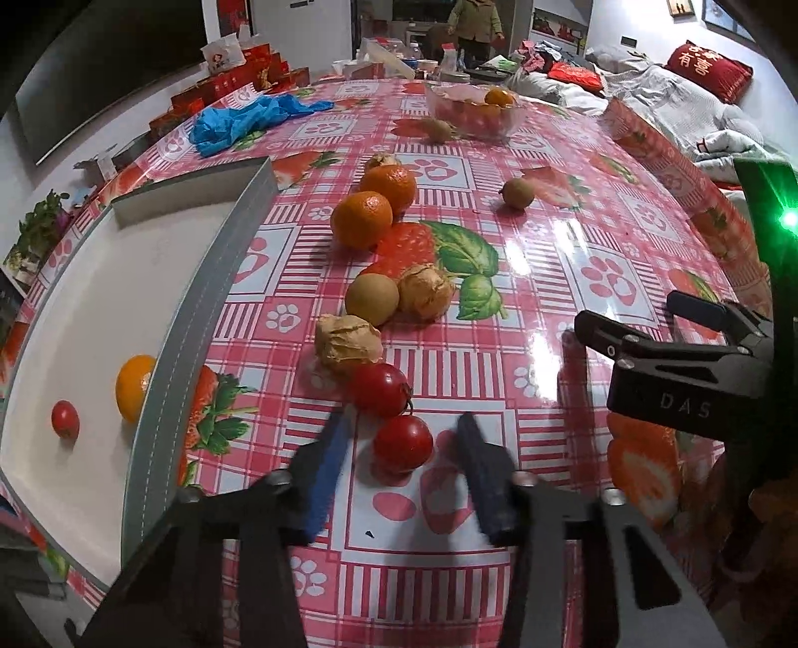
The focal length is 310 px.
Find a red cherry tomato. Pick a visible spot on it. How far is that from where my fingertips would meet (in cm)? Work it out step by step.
Where the fingertips would meet: pixel (401, 421), depth ≈ 13.1 cm
Red cherry tomato: pixel (403, 441), depth ≈ 10.6 cm
Ahead = object depth - fingertip depth = 10.6 - 13.1 = -2.5 cm
Right of the fingertips ≈ 0.1 cm
Down from the fingertips ≈ 0.1 cm
Straight-line distance = √(ahead² + right² + down²) = √((-2.5)² + 0.1² + 0.1²) = 2.5 cm
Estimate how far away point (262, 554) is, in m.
0.049
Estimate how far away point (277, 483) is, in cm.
7.4
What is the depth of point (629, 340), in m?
0.107
